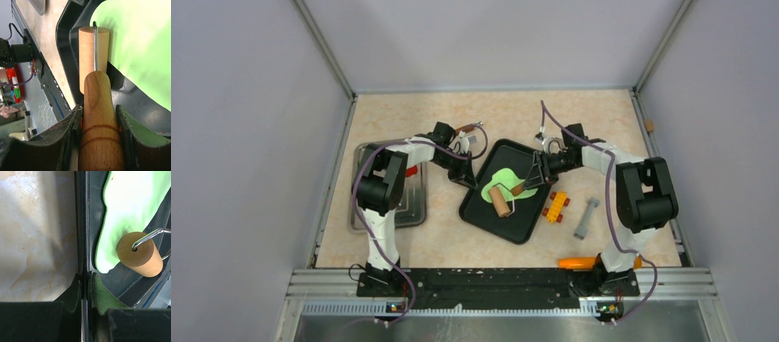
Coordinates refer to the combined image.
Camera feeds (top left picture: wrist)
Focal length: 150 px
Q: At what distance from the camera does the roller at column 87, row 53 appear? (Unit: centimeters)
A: ~20.0 centimeters
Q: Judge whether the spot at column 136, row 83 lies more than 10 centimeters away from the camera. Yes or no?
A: yes
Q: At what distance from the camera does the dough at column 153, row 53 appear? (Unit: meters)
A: ~0.157 meters
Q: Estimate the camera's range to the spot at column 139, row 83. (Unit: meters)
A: ~0.184 meters
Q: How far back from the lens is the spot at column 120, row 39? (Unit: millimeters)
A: ~194 millimeters
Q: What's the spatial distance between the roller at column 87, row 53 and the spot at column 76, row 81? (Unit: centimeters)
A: ~12.5 centimeters
